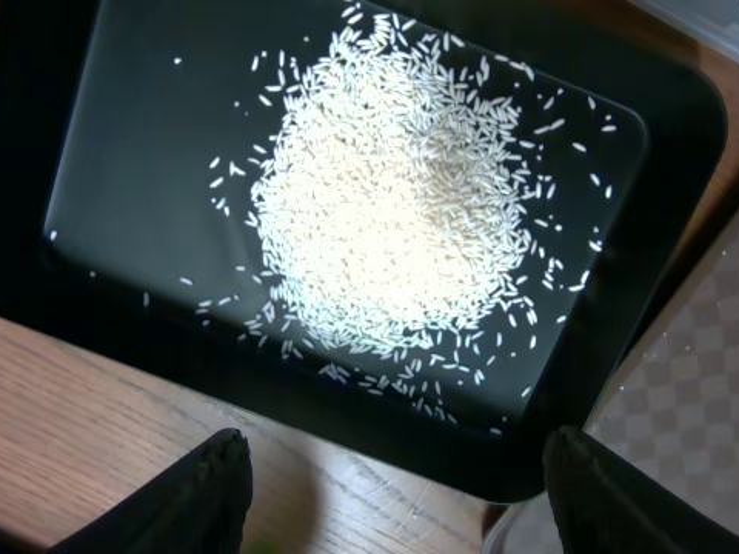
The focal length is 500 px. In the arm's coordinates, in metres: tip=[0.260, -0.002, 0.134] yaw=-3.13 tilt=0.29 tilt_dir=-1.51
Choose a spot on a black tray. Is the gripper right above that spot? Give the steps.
Black tray: at (17, 274)
Where the gripper would land: (395, 301)
Error right in the picture: about -0.173 m
Error up in the picture: about 0.012 m
Picture right, in the arm's axes = (cos(yaw), sin(yaw)) = (cos(-3.13), sin(-3.13)) = (-1.000, -0.012)
Picture up, in the arm's axes = (-sin(yaw), cos(yaw)) = (0.012, -1.000)
Move = error right * picture right + error up * picture up = -0.173 * (-1.000, -0.012) + 0.012 * (0.012, -1.000) = (0.173, -0.010) m
Target = tip + move = (0.260, -0.002) + (0.173, -0.010) = (0.433, -0.012) m
Length of the move = sqrt(0.173^2 + (-0.010)^2) = 0.173 m
Lined up (within 0.02 m)? 0.173 >= 0.02, so no
